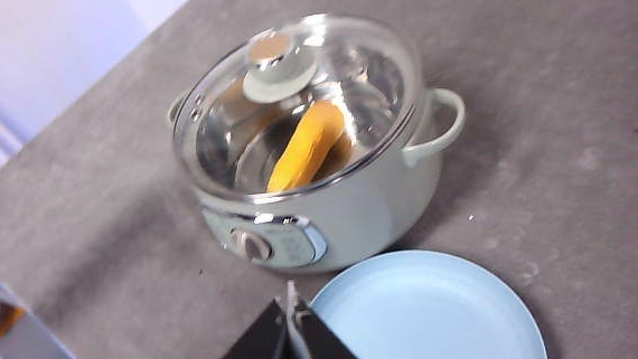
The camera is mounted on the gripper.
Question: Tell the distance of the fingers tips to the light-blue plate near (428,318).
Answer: Approximately 0.327m.

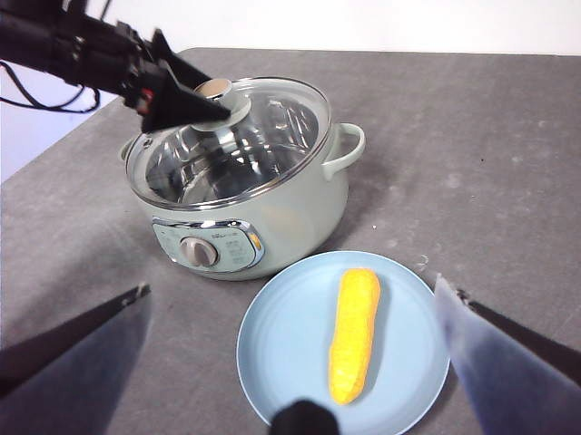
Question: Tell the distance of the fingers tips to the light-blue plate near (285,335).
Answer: Approximately 0.299m.

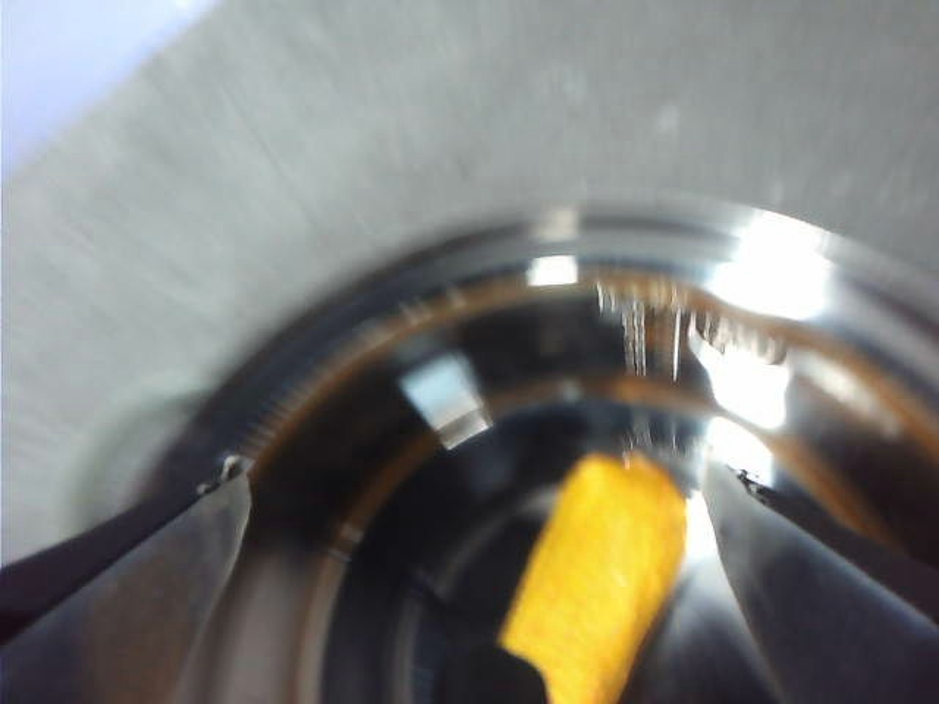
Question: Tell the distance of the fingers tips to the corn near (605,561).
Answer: Approximately 0.075m.

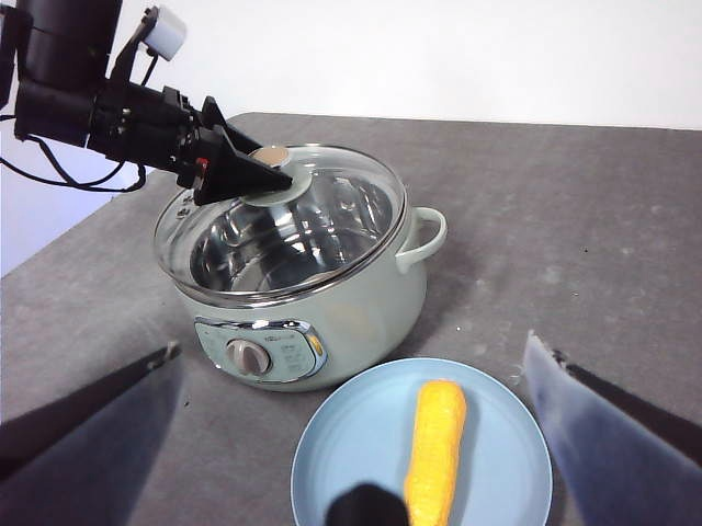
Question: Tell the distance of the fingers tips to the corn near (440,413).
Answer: Approximately 0.289m.

